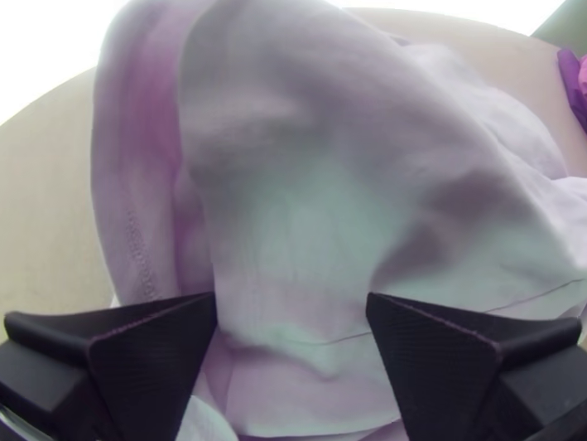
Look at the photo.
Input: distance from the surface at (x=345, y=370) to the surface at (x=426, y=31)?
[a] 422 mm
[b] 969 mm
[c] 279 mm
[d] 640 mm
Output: [c]
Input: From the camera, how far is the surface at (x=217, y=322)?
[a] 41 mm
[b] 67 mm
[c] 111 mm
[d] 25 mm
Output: [c]
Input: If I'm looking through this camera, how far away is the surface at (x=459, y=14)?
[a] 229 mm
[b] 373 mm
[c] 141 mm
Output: [a]
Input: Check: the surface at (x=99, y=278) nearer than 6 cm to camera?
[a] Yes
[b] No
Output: [b]
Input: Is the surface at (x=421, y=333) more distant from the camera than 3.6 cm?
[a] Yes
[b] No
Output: [a]
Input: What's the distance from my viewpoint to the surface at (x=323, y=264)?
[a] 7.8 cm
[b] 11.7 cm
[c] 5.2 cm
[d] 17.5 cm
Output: [b]
